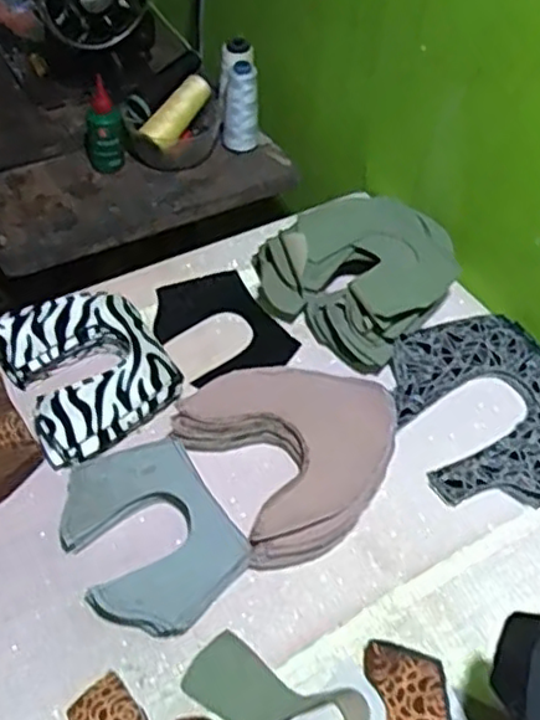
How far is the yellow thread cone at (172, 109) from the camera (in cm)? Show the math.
Endpoints: (207, 81), (150, 142)
Physical size ≈ 10.4 cm
Apparent size = √((207 − 150)² + (142 − 81)²) = 83 px
Focal length ≈ 760 px
Distance from the camera = focal length × physical size ÷ apparent size = 760 × 10.4 ÷ 83 = 95.2 cm
